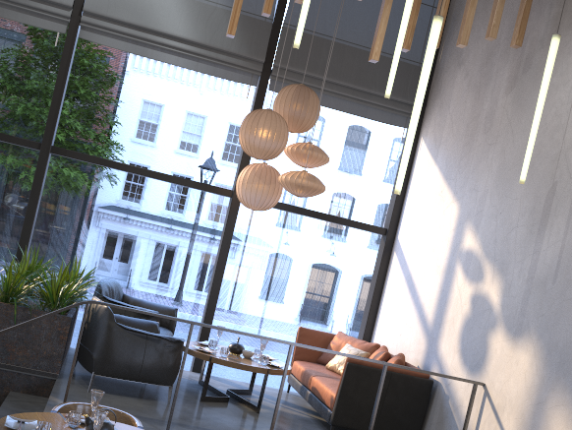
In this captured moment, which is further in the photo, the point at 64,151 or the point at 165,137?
the point at 165,137

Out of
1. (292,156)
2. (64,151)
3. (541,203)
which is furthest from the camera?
(64,151)

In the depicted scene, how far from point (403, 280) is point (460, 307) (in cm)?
168

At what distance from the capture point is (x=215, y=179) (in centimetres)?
2674

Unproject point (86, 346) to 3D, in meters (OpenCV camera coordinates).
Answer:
(-1.68, 1.12, 7.36)

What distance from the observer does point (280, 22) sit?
31.8ft

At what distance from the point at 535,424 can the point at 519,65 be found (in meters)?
3.30

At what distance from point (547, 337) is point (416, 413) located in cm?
199

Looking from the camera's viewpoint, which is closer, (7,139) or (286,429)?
(286,429)

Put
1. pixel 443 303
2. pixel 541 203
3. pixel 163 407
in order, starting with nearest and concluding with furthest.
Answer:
pixel 541 203 < pixel 163 407 < pixel 443 303

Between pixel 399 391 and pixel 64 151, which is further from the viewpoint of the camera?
pixel 64 151

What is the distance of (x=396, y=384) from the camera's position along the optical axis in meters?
7.60

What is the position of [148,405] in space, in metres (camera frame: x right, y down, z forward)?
(-1.14, 1.59, 7.20)

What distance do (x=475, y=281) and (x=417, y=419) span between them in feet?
4.42

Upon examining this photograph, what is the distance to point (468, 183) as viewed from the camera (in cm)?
817

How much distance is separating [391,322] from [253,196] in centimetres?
213

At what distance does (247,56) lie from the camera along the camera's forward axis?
9.56 m

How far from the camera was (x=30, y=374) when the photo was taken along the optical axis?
7.42m

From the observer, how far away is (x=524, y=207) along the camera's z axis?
22.6 feet

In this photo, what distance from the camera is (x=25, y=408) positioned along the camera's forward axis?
6892mm

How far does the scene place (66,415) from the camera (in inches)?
210

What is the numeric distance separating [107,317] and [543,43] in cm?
429

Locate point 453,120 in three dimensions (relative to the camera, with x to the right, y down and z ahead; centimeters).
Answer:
(172, -97, 899)
